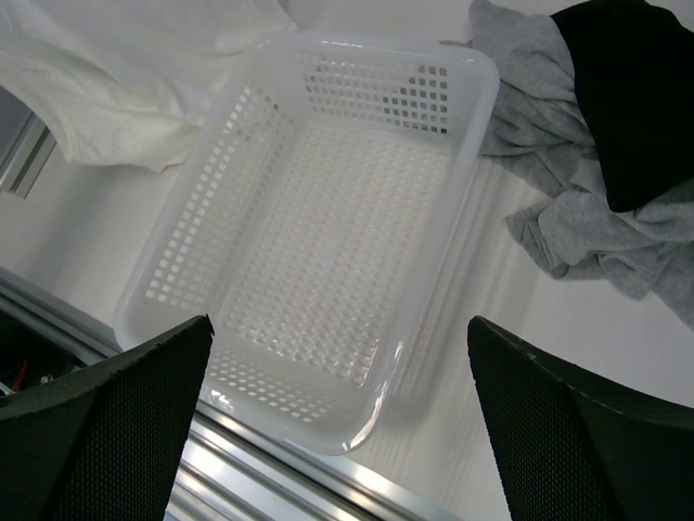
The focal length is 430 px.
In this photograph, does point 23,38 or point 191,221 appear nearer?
point 191,221

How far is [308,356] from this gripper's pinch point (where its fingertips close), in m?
0.291

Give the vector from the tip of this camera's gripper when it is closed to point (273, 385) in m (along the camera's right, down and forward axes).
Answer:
(-0.060, 0.087, 0.223)

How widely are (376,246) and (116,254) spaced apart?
34.8cm

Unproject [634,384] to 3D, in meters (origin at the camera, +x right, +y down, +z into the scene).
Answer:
(0.235, 0.098, 0.343)

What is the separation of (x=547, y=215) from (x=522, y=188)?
0.195 ft

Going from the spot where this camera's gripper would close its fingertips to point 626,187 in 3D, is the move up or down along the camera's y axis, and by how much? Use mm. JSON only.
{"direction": "up", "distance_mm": 75}

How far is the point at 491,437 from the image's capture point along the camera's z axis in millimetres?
126

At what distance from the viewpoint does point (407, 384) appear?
1.297 ft

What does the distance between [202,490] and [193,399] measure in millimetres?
358

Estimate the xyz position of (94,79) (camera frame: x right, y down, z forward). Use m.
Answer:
(-0.297, -0.217, 0.496)

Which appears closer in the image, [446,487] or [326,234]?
[446,487]

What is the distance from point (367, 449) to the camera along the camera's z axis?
0.389 meters

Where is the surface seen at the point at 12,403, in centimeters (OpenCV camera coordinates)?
(-6.0, 2.5, 7.5)

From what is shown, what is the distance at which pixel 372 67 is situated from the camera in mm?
409

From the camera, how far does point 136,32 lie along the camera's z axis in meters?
0.498

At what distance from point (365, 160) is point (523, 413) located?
1.322ft

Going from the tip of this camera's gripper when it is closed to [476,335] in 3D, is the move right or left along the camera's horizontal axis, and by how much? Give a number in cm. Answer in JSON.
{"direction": "right", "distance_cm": 4.7}

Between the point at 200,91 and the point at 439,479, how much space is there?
1.697ft

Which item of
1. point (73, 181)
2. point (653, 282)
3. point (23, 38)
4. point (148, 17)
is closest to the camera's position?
point (653, 282)

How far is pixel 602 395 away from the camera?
0.265 ft

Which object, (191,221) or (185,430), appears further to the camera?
(191,221)

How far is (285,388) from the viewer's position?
377mm

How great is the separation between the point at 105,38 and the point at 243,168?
0.750ft

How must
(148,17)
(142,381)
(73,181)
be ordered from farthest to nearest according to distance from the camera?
(73,181)
(148,17)
(142,381)

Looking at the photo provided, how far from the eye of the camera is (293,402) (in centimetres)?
34.7

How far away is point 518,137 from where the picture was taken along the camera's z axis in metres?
0.404
